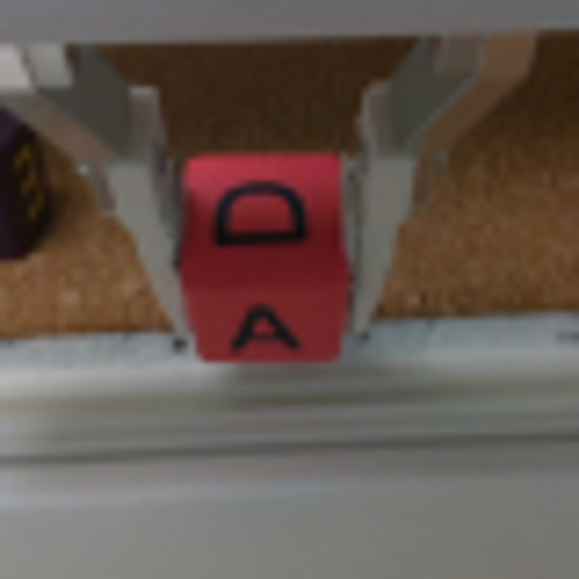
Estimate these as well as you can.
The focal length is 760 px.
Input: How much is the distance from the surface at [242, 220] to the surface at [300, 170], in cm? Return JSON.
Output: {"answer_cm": 2.0}
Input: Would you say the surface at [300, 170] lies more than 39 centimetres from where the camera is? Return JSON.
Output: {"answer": false}
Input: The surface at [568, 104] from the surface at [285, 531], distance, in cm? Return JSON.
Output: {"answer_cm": 24.3}
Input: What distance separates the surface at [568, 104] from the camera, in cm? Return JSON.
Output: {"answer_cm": 33.5}
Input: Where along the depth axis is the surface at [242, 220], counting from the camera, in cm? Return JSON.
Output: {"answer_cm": 17.7}
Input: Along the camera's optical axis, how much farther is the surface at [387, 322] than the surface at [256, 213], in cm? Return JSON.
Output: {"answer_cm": 3.3}
